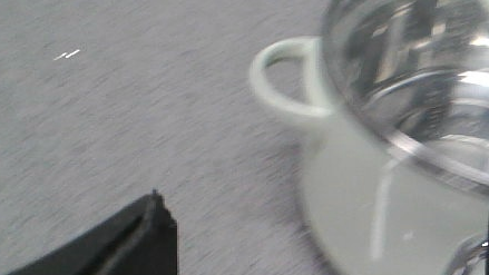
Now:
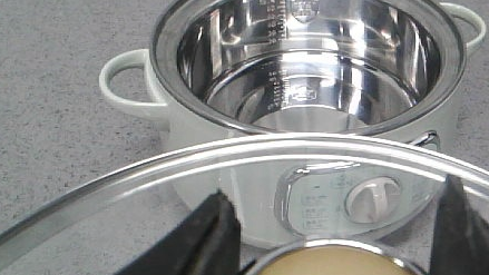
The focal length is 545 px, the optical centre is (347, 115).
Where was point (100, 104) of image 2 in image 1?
[235, 95]
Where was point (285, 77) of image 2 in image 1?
[453, 100]
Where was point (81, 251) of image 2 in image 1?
[189, 270]
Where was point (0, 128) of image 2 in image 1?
[131, 101]
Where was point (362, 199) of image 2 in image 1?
out of view
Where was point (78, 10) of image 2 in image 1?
out of view
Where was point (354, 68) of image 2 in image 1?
out of view
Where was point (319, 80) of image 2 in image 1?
out of view
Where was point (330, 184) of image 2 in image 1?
out of view
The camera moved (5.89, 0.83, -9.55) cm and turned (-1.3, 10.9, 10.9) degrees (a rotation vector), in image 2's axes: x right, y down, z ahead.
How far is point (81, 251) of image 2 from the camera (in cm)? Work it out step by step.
Same point in image 1: (189, 270)
Lens distortion: small
Corrected for the turn = (189, 270) rotated by (1.3, -10.9, -10.9) degrees = (105, 306)
Shift in y = 306 - 251 = 55 px
Pixels from centre = 306 - 115 = 191 px
Depth = (focal length * move down - pixels from centre * move ahead) / shift = (545 * 0.83 - 191 * (-9.55)) / 55 = (452.35 - (-1824.05)) / 55 = 2276.4 / 55 = 41.4 cm
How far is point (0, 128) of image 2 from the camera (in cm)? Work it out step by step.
Same point in image 1: (131, 101)
Lens distortion: small
Corrected for the turn = (131, 101) rotated by (1.3, -10.9, -10.9) degrees = (0, 142)
Shift in y = 142 - 128 = 14 px
Pixels from centre = 142 - 115 = 27 px
Depth = (focal length * move down - pixels from centre * move ahead) / shift = (545 * 0.83 - 27 * (-9.55)) / 14 = (452.35 - (-257.85)) / 14 = 710.2 / 14 = 50.7 cm
